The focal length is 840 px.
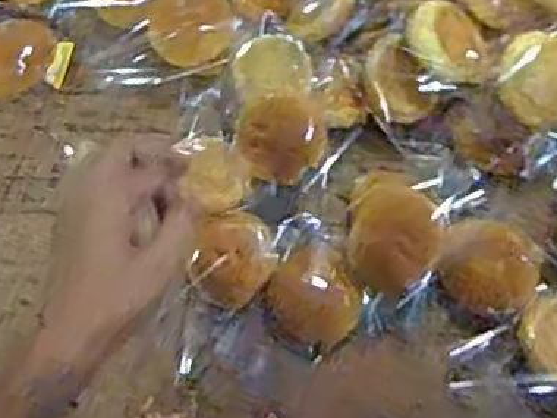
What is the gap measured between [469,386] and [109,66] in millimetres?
490

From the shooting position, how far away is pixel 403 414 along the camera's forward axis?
884 mm

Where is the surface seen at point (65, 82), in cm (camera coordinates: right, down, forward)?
(-23.6, -13.8, 91.0)

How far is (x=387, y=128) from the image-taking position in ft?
3.035

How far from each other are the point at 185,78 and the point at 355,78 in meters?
0.181

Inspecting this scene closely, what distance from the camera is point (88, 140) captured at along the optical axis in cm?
91.7

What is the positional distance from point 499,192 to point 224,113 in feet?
0.947

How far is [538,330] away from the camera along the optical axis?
34.81 inches

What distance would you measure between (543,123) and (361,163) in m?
0.184

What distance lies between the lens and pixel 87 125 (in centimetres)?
91.7

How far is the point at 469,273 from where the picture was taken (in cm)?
89.0

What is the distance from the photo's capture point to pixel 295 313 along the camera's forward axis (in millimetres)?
878

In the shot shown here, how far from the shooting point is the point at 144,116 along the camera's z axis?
92.0 cm

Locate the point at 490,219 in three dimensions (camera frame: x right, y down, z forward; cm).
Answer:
(20.8, 0.7, 89.1)

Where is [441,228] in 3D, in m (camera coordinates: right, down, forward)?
(0.161, 0.017, 0.890)

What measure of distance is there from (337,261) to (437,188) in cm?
12.5

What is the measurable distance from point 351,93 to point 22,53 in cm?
36.2

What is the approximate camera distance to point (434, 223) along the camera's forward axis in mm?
887
